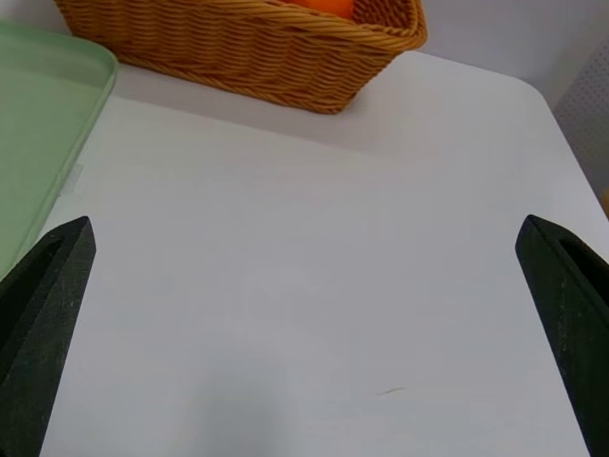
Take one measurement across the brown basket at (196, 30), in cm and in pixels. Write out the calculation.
Actual size ≈ 26.5 cm
Edges: (71, 30), (425, 30)
Size in pixels = 425 − 71 = 354 px
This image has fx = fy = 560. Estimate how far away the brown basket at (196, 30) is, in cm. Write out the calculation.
Depth = focal length × actual size ÷ size in pixels = 560 × 26.5 ÷ 354 = 41.9 cm
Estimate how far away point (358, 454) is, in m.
0.258
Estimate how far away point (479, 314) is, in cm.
34.2
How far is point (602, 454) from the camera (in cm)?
9.5
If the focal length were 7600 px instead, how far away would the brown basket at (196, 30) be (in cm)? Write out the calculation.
Depth = focal length × actual size ÷ size in pixels = 7600 × 26.5 ÷ 354 = 568.9 cm
